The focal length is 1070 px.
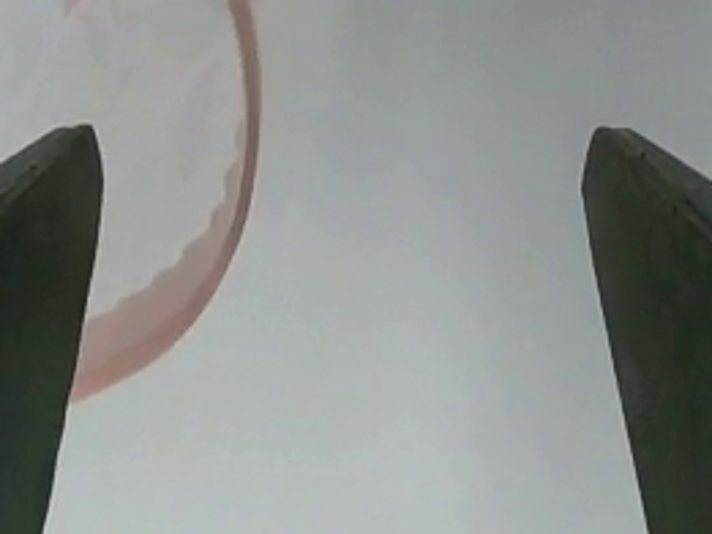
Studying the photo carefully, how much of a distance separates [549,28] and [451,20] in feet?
0.088

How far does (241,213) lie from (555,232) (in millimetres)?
97

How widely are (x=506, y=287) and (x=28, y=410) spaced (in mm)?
171

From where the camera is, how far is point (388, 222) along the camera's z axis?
297 millimetres

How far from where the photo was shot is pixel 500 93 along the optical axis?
0.905ft

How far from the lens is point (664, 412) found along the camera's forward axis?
0.125 m

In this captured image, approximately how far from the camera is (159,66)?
0.331 meters

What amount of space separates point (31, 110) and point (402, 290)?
0.475 ft

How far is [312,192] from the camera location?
1.011 feet

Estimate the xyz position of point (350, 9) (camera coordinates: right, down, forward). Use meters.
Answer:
(-0.001, -0.072, 0.294)

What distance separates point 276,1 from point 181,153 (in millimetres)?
58

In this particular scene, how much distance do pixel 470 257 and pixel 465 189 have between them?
0.058ft

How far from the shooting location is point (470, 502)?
11.70 inches

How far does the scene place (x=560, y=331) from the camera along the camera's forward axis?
0.277 metres

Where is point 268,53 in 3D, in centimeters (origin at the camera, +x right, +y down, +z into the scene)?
(-2.5, -6.3, 31.0)

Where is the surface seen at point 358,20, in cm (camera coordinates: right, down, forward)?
(0.1, -6.9, 29.3)

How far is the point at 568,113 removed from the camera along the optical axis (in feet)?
0.878

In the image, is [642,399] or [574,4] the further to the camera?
[574,4]

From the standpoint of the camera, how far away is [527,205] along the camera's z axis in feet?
0.906

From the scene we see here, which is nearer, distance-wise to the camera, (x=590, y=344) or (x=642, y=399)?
(x=642, y=399)

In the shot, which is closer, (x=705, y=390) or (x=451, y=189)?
(x=705, y=390)
